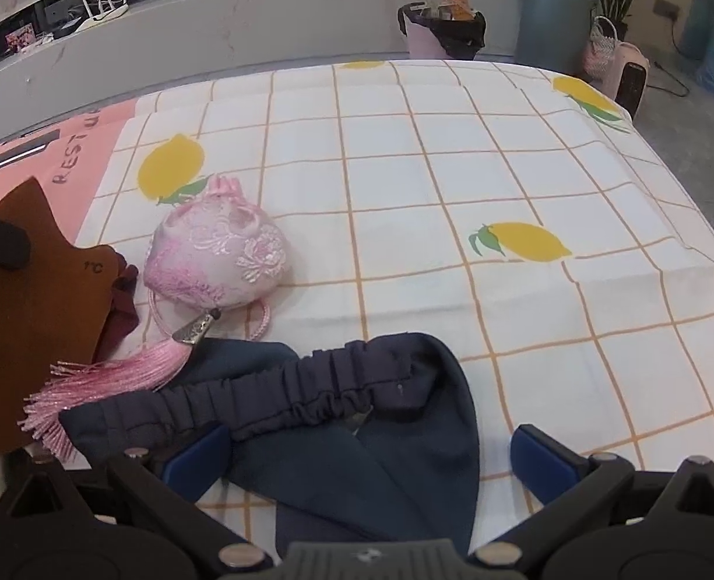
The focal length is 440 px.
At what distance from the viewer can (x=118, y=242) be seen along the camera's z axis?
21.4 cm

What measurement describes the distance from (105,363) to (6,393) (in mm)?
45

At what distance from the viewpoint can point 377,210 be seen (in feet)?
0.710

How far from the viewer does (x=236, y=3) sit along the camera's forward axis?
44.82 inches

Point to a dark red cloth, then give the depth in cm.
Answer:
[122,306], 17.9 cm

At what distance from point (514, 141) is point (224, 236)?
19.0 centimetres

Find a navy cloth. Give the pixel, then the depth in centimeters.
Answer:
(379, 457), 13.4 centimeters

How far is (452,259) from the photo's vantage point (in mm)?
194

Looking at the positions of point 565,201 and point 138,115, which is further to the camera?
point 138,115

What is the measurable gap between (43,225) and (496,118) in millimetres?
272

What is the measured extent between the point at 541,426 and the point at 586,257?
93 millimetres

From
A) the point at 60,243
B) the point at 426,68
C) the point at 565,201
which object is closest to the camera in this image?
the point at 60,243

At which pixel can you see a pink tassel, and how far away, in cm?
(105,387), 14.2 cm

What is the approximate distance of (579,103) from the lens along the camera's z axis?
297mm

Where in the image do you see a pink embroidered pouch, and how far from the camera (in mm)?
(215, 253), 161 mm

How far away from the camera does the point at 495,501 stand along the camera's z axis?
0.128m

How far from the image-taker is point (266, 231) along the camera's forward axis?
17.4 cm

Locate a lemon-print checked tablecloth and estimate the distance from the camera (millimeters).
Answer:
[495,166], 238 millimeters

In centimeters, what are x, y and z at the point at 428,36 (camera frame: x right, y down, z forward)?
(18.0, -67.0, 100.0)

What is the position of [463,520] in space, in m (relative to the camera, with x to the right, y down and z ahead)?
(0.033, 0.072, 0.120)

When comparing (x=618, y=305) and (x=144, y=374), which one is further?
(x=618, y=305)

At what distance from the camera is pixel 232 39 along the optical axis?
123.0 centimetres
